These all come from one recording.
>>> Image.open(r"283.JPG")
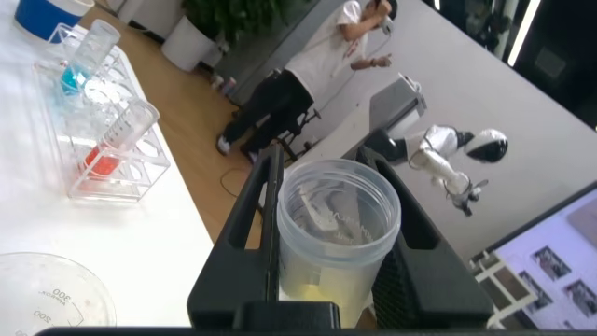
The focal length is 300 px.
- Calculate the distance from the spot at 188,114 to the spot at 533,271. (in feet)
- 9.3 ft
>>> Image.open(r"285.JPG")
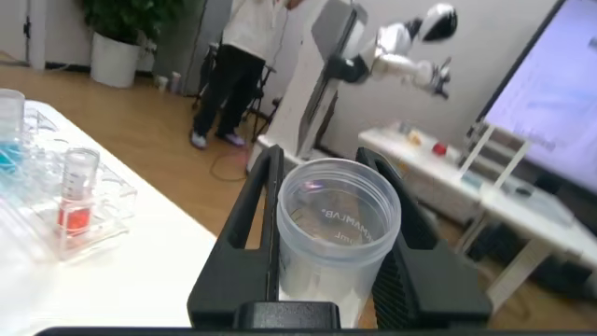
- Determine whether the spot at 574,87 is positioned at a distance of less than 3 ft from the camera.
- no
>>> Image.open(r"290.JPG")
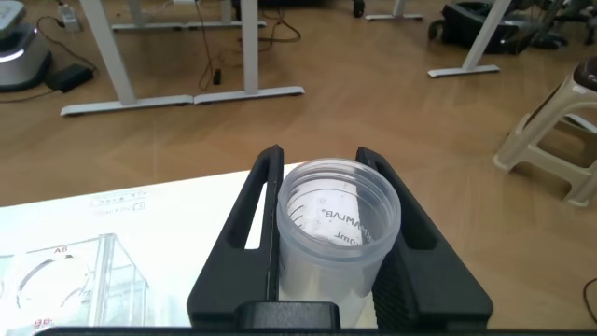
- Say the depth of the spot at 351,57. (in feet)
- 6.8 ft
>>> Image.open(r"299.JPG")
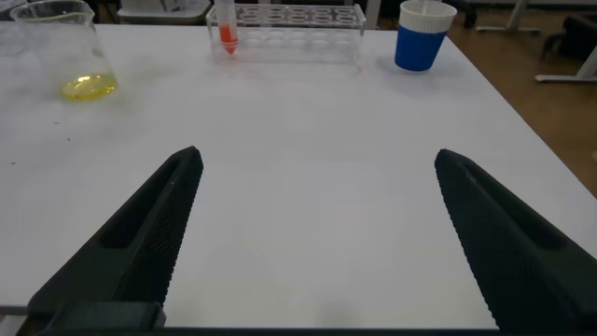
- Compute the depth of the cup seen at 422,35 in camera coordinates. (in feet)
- 1.4 ft
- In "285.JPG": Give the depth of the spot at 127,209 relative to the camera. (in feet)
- 1.4 ft
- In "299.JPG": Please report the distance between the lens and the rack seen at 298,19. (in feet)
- 1.6 ft
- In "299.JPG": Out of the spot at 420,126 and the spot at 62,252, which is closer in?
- the spot at 62,252
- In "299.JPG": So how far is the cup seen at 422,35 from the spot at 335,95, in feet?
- 0.5 ft
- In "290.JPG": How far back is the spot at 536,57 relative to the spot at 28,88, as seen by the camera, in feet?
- 2.6 ft
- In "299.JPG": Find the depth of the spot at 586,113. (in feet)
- 5.7 ft
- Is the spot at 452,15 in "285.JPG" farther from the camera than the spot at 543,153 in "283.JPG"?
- no
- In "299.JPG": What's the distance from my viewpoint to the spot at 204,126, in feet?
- 1.2 ft
